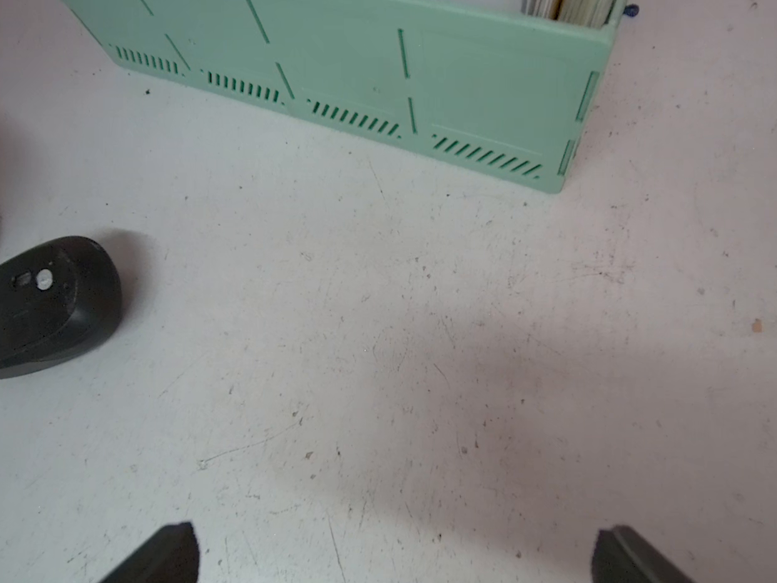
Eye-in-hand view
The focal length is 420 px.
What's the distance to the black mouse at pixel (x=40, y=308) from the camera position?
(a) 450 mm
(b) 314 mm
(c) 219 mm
(c) 219 mm
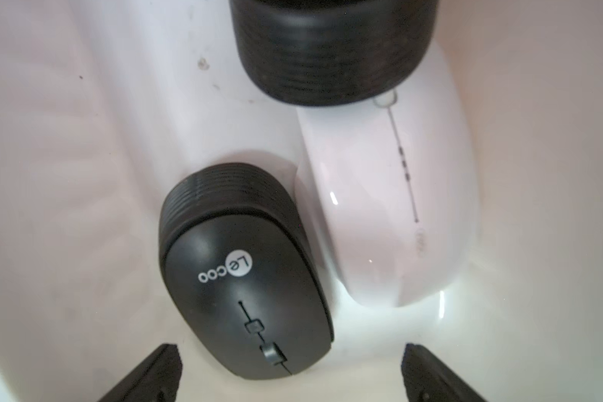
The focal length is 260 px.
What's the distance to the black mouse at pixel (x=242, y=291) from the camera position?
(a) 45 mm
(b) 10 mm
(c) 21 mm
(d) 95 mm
(d) 95 mm
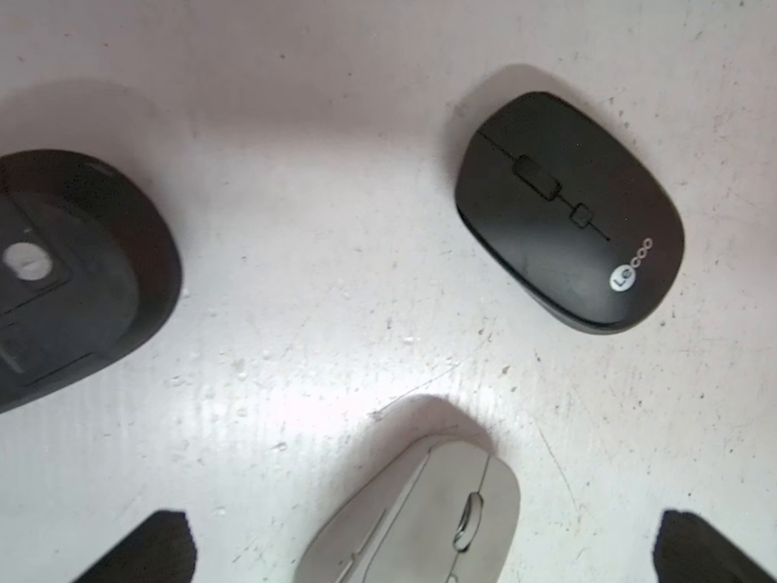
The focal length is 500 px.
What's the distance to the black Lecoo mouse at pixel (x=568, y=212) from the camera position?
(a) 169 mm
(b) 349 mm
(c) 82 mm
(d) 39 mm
(a) 169 mm
